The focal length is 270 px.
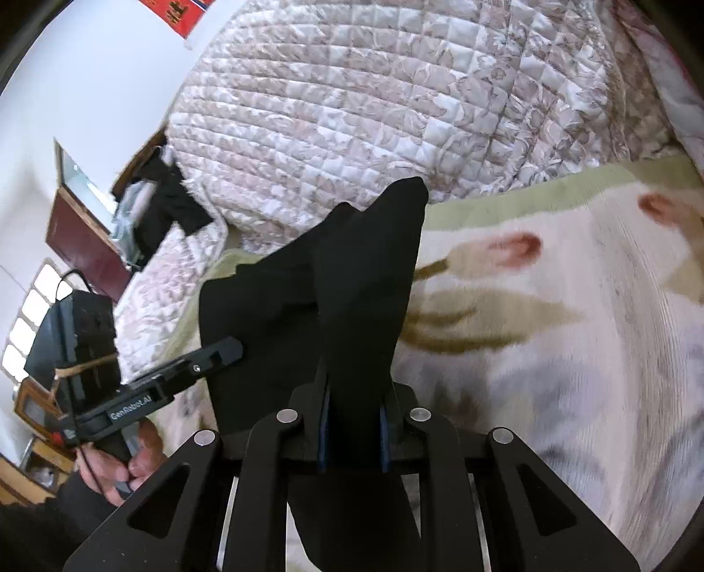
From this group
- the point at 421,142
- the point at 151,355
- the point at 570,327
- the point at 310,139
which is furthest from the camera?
the point at 151,355

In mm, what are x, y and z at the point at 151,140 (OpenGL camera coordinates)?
(-548, 423, -498)

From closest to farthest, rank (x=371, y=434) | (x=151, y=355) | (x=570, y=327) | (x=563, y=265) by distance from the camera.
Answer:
1. (x=371, y=434)
2. (x=570, y=327)
3. (x=563, y=265)
4. (x=151, y=355)

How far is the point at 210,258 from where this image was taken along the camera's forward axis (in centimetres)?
55.7

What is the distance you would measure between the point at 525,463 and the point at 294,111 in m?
0.479

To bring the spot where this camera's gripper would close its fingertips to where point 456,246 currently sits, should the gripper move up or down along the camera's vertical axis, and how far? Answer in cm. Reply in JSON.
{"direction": "up", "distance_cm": 8.6}

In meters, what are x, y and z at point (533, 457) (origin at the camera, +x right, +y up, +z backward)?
(0.052, -0.047, -0.054)

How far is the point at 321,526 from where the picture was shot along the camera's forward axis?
0.096m

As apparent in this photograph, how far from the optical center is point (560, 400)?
0.128 metres

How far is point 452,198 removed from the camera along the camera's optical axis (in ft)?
1.127

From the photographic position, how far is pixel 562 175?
0.771 ft

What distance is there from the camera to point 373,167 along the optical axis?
35.9cm

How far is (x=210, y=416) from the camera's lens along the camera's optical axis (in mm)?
331

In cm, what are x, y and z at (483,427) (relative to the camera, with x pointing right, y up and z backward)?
(9.2, -9.2, -15.5)

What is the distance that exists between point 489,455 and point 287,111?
0.480m

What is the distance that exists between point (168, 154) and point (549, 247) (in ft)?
2.625

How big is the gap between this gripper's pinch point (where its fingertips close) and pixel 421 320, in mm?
132

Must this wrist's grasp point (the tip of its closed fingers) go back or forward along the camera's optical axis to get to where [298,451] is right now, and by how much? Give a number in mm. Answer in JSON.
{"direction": "back", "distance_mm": 62}

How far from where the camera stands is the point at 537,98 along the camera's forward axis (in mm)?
198

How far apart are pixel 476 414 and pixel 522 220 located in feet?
0.652

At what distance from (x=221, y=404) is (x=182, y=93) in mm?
662

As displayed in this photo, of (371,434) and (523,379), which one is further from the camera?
(523,379)

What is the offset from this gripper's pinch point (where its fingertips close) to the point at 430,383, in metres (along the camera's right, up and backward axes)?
(0.062, -0.034, -0.073)

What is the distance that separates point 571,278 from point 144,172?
2.805 feet

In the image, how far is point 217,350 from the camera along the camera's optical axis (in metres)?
0.169

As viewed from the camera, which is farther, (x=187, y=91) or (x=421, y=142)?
(x=187, y=91)

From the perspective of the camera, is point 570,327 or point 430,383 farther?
point 430,383
